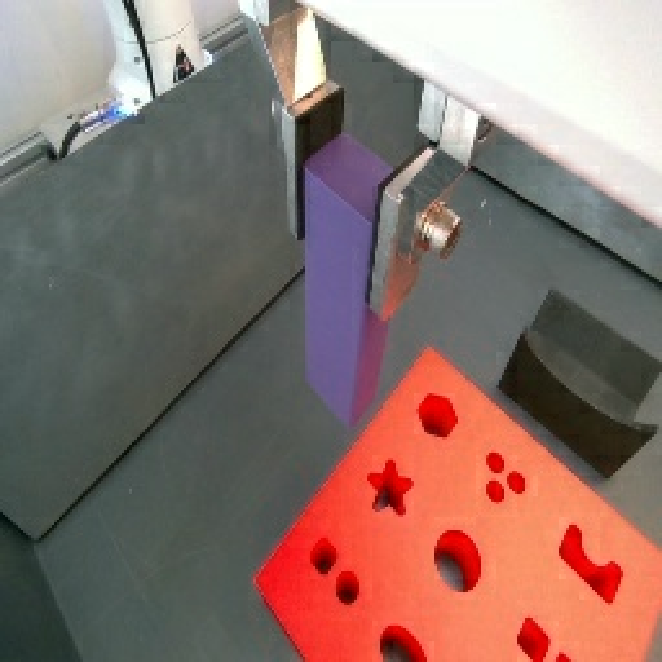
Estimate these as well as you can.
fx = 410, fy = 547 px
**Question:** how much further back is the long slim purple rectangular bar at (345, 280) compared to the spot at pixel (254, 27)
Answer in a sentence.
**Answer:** How much farther the long slim purple rectangular bar at (345, 280) is than the spot at pixel (254, 27) from the camera: 29 mm.

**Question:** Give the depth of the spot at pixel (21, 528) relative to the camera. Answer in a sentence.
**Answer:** The picture puts the spot at pixel (21, 528) at a depth of 360 mm.

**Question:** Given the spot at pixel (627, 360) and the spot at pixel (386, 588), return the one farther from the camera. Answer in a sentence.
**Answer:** Comparing the spot at pixel (627, 360) with the spot at pixel (386, 588), the object at greater depth is the spot at pixel (627, 360).

